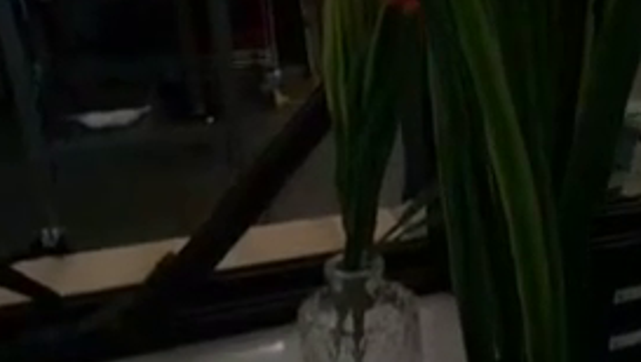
### How far is the point at (81, 50) from where the picture was taken?
approx. 2.88 metres

### What's the camera's distance to the patterned vase @ (360, 351)?
approx. 0.39 metres

### Let me know the depth of the point at (165, 95).
approx. 2.92 metres

